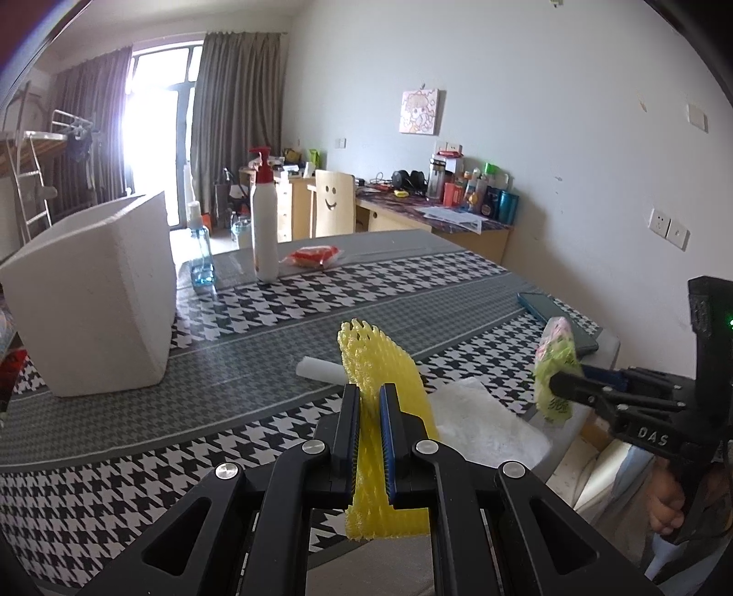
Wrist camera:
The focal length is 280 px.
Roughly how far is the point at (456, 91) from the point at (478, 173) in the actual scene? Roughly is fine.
517 mm
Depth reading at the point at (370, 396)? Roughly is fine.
122 mm
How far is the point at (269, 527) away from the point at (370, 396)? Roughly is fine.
80 mm
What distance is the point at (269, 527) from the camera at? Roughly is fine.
46 mm
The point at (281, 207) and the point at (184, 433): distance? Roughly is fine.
2003 mm
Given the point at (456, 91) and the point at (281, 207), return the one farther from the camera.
the point at (281, 207)
